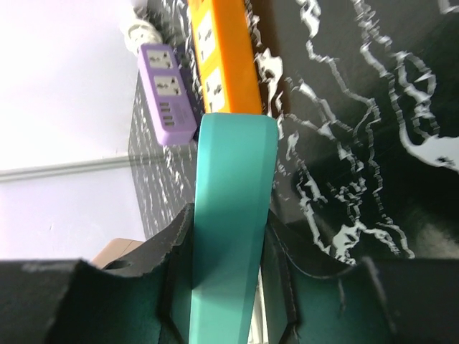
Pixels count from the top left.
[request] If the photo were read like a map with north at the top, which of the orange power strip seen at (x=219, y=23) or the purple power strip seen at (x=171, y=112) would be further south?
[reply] The purple power strip.
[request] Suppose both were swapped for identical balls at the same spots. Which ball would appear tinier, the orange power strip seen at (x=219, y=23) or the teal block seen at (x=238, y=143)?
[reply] The orange power strip.
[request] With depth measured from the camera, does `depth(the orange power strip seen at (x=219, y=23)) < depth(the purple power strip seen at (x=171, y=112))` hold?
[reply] Yes.
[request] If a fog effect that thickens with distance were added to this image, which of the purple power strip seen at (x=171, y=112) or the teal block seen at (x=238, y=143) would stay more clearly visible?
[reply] The teal block.
